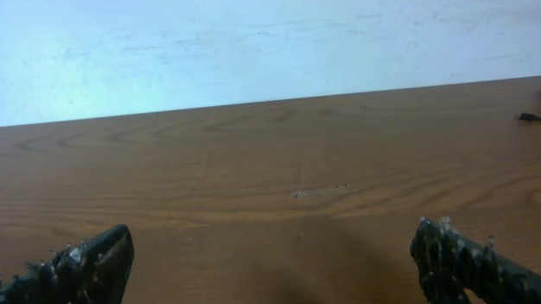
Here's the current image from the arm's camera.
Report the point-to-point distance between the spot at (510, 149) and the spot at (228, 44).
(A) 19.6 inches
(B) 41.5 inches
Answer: A
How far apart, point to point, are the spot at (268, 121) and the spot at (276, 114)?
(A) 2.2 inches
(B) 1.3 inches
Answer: B
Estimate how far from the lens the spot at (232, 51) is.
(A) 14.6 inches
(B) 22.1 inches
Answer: B
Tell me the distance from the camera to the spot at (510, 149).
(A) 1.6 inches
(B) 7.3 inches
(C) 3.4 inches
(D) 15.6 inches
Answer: D
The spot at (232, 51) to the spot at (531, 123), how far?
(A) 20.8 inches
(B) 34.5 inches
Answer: A
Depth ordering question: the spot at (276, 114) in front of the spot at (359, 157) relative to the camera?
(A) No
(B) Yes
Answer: A
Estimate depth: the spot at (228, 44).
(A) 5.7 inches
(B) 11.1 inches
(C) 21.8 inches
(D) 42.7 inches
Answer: C
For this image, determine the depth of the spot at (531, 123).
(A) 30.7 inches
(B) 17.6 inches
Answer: B
